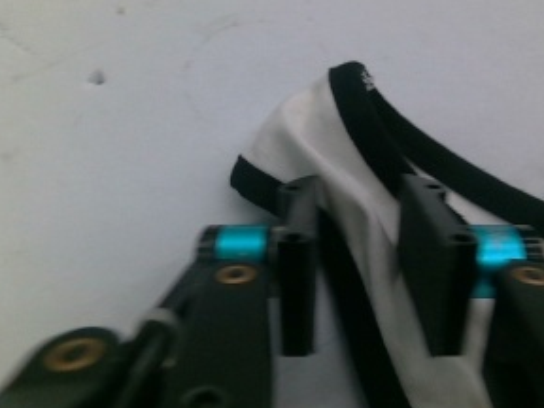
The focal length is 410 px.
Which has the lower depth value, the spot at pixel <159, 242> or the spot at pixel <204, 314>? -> the spot at pixel <204, 314>
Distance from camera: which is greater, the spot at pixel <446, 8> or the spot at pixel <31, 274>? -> the spot at pixel <446, 8>
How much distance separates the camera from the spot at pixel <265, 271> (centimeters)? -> 7.2 cm
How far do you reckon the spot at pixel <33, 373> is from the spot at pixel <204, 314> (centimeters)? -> 2.3 cm
